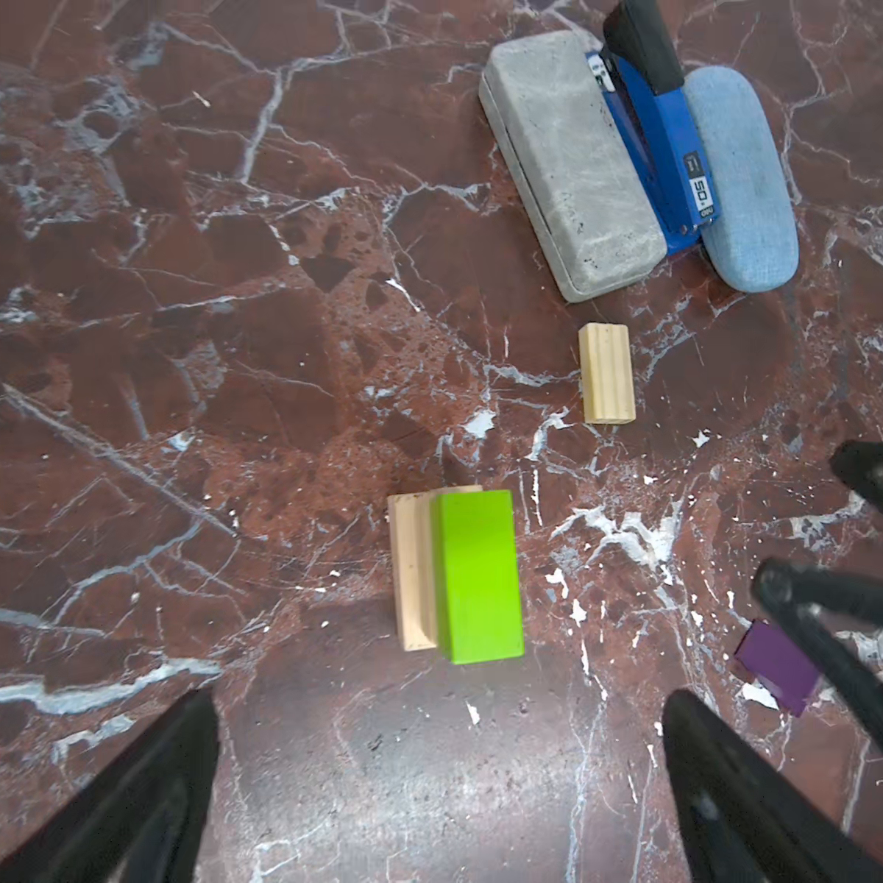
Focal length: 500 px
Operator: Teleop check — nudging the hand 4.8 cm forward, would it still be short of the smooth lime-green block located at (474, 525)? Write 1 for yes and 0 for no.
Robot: 1
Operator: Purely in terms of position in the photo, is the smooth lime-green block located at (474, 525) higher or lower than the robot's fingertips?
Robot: higher
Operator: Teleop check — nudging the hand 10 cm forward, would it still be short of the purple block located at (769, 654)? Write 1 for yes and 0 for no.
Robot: 1
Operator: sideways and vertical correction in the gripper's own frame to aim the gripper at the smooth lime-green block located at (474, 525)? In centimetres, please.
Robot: 1.4 to the right; 2.9 down
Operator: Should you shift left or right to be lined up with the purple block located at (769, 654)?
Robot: right
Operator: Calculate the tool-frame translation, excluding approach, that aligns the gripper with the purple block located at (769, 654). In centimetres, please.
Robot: 21.2 to the right; 17.1 down
